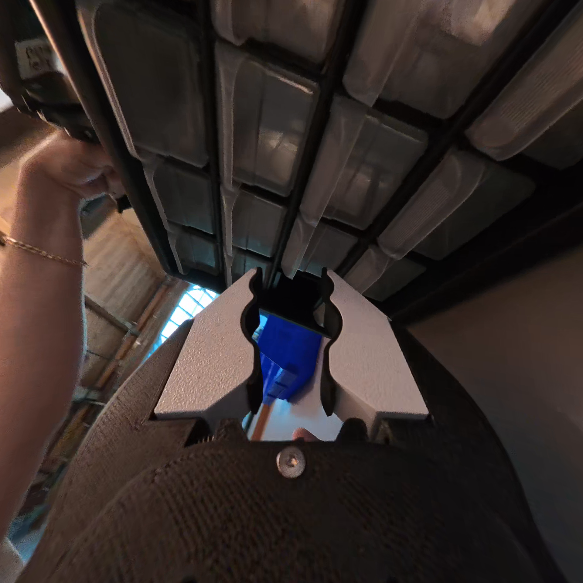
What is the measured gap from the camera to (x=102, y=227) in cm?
336.1

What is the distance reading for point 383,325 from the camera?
0.090 metres

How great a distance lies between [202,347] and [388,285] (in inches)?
5.30

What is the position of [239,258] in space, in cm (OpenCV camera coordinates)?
(-4.2, -2.7, 19.7)

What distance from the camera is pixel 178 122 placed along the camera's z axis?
112 mm

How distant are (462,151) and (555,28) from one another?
0.032m

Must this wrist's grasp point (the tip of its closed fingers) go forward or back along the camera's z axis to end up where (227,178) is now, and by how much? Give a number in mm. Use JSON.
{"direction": "back", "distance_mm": 34}

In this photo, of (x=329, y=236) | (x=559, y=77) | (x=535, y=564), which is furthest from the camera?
(x=329, y=236)

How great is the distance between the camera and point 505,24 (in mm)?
63

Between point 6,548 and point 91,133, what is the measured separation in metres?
0.462

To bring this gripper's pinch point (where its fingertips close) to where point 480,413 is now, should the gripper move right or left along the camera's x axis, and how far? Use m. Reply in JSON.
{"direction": "right", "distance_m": 0.048}

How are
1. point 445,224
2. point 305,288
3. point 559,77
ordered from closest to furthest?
point 559,77
point 445,224
point 305,288

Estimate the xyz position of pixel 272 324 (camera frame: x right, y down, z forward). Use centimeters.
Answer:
(-3.2, 5.5, 41.1)

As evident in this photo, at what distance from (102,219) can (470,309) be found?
409.2cm

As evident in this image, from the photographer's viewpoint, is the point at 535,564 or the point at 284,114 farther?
the point at 284,114

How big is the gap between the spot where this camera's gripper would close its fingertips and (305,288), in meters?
0.070

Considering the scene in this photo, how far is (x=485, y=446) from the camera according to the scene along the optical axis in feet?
0.183

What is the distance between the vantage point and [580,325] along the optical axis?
0.271 feet

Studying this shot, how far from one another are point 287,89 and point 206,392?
4.23 inches

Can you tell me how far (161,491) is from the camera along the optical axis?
0.045 metres

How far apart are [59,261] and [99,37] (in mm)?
247

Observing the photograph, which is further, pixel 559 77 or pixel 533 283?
pixel 533 283

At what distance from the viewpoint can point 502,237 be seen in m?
0.105

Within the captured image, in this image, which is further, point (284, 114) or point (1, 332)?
point (1, 332)

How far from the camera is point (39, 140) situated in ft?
7.144

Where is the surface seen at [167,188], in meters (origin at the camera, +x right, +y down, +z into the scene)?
(-0.076, -0.064, 0.151)

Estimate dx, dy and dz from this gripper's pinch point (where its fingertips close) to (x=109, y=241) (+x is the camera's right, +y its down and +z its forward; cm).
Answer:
(-266.0, -72.1, 342.7)
